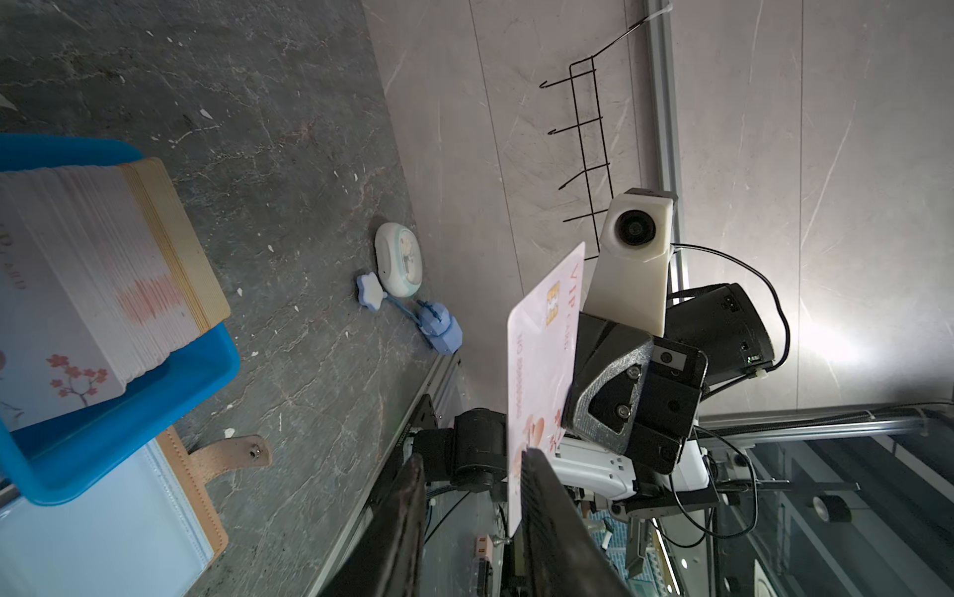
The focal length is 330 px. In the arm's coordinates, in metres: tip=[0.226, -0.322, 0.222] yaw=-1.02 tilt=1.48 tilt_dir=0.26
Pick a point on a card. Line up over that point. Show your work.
Card: at (542, 361)
Spot straight below the gripper: (8, 531)
Gap right in the image: about -0.007 m (as if seen from straight overhead; perspective puts the point's pixel right of the landing spot)
Gap up in the image: about 0.027 m
Image right, in the arm's axes = (cos(yaw), sin(yaw)) = (cos(-1.02), sin(-1.02)) = (0.523, -0.852)
Image up, in the arm's axes = (-sin(yaw), cos(yaw)) = (0.852, 0.523)
Move = gap right * image right + gap up * image up = -0.007 * (0.523, -0.852) + 0.027 * (0.852, 0.523) = (0.019, 0.020) m
Goal = tip + move = (0.226, -0.322) + (0.019, 0.020) = (0.245, -0.302) m
Length of the move = sqrt(0.019^2 + 0.020^2) = 0.028 m
Lined up before the move (within 0.02 m)? 0.028 >= 0.02, so no
